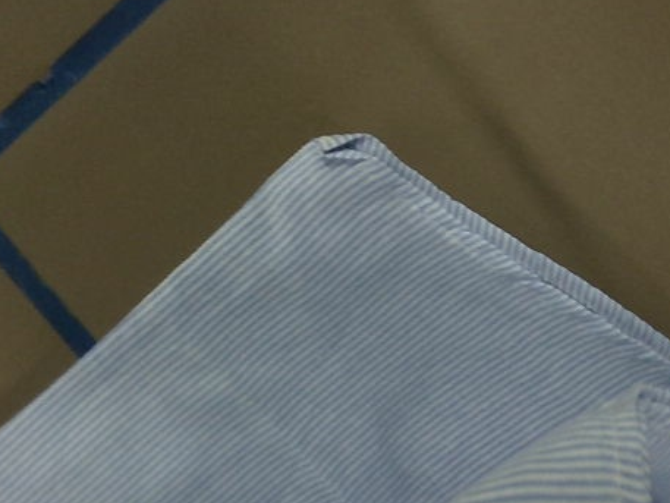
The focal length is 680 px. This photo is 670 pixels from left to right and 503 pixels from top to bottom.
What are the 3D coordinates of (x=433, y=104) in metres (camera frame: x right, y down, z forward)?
(0.032, -0.047, 0.216)

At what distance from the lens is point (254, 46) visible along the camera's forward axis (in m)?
0.218

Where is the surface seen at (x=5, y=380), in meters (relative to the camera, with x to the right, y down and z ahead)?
(-0.122, 0.048, 0.254)

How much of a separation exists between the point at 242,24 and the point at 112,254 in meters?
0.091

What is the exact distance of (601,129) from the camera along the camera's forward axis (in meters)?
0.212

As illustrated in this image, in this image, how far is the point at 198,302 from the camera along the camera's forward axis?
0.227 metres

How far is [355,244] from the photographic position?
0.214 m

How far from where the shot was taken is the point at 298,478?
0.772ft

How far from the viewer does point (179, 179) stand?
0.231m

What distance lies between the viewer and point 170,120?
226 millimetres

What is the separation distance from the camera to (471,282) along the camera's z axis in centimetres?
21.7

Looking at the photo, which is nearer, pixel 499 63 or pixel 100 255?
pixel 499 63

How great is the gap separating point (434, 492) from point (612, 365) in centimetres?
7.2

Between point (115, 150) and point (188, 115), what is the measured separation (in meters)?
0.029

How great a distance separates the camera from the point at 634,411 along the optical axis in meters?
0.179

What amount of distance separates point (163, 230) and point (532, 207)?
0.125m

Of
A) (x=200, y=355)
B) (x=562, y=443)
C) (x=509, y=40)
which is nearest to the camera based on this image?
(x=562, y=443)

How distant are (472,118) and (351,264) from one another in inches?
2.41

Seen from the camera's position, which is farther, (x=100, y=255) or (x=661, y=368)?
(x=100, y=255)

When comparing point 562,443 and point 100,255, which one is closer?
point 562,443

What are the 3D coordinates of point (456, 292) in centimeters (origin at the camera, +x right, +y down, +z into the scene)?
(3.9, 1.3, 21.8)

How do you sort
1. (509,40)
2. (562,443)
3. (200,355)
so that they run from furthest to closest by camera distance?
1. (200,355)
2. (509,40)
3. (562,443)

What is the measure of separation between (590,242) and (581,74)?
54mm
